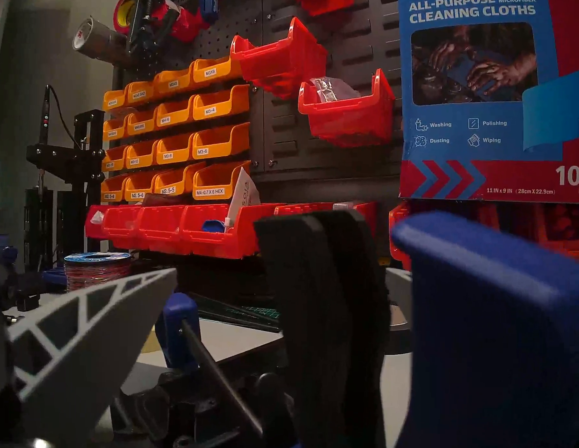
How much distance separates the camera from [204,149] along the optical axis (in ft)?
1.832

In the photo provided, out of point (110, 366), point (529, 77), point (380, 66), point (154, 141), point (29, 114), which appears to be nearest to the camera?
point (110, 366)

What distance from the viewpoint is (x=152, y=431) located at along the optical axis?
4.91 inches

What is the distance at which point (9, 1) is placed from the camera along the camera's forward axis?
92.2 cm

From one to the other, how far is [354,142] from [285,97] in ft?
0.564

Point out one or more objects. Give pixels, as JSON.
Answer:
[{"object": "thin bar", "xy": [217, 375]}, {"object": "black trigger", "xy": [321, 296]}]

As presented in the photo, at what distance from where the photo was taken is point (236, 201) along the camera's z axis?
458mm

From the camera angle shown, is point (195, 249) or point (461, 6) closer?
point (461, 6)

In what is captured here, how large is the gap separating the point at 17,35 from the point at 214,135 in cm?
176.2

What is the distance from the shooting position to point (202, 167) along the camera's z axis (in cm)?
60.6

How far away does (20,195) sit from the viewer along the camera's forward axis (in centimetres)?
124.6

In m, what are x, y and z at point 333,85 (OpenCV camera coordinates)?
(0.062, -0.189, 0.410)

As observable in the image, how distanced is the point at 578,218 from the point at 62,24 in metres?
1.775

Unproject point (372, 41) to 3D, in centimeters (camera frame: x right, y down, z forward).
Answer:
(14.2, -30.9, 49.0)

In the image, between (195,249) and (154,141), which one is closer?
(195,249)

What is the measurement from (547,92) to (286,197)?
42.5 cm

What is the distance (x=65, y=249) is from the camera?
0.682 m

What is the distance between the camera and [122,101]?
2.197ft
